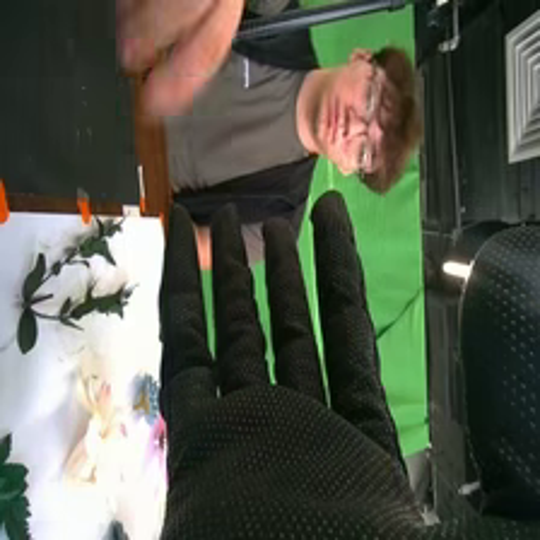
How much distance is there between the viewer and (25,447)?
17.2 centimetres

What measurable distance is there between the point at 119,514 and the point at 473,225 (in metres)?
2.22

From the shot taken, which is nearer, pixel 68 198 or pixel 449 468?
pixel 68 198

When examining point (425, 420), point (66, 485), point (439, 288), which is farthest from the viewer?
point (439, 288)

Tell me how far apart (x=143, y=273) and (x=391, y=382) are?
1218 mm

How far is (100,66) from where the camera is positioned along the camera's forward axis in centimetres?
28.8

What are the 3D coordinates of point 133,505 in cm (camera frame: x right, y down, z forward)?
(-14.7, 14.1, 28.5)

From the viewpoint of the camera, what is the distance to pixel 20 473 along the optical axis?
0.550ft

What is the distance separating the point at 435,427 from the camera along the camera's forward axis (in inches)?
88.84

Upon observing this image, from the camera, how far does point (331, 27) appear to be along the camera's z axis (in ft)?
4.39

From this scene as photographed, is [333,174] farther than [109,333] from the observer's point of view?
Yes

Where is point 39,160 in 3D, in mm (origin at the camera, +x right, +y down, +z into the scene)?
(-172, -45, 200)

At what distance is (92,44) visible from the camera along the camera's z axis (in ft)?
0.91

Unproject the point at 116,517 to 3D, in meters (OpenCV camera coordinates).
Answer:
(-0.147, 0.133, 0.256)

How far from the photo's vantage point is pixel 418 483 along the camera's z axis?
2.59 metres

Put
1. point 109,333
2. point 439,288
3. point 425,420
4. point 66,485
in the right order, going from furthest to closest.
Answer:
point 439,288 > point 425,420 > point 109,333 > point 66,485

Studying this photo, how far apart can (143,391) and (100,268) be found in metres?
0.10

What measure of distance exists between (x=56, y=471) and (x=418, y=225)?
1.40 metres

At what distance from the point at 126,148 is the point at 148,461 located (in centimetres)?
21.7

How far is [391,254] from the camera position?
4.234 feet

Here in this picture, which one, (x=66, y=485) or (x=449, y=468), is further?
(x=449, y=468)

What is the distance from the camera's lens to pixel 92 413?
235 millimetres

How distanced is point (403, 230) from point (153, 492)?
1257 millimetres
